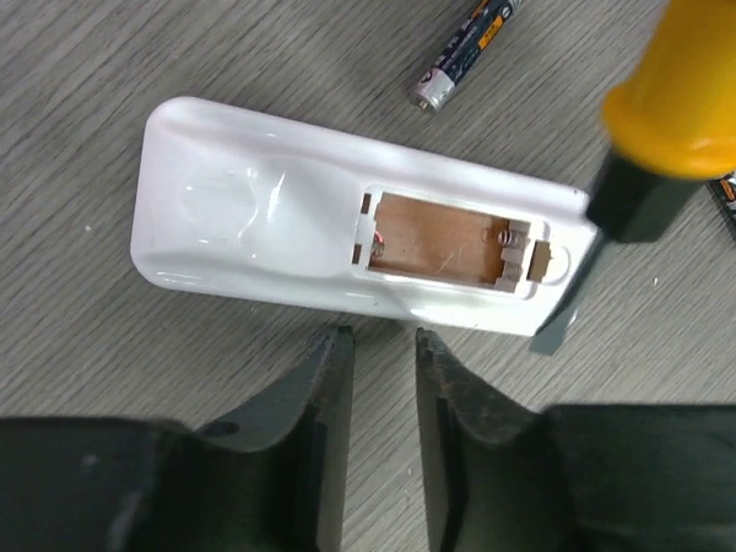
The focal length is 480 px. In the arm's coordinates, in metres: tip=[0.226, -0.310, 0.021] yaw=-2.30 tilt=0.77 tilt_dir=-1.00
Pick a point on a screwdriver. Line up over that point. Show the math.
Screwdriver: pixel (682, 126)
Going straight down, the gripper lands at: (378, 333)
Offset right in the image ≈ 0.011 m
Offset up in the image ≈ 0.049 m
Image right, in the arm's axes = (cos(yaw), sin(yaw)) = (cos(-2.30), sin(-2.30)) = (-0.666, -0.746)
Image up, in the arm's axes = (-sin(yaw), cos(yaw)) = (0.746, -0.666)
Move = offset right × image right + offset up × image up = 0.011 × (-0.666, -0.746) + 0.049 × (0.746, -0.666) = (0.029, -0.041) m
Target = tip + move = (0.226, -0.310) + (0.029, -0.041) = (0.255, -0.351) m
Length of the move = √(0.029² + (-0.041)²) = 0.050 m
Already lined up (within 0.02 m)? 0.050 ≥ 0.02, so no
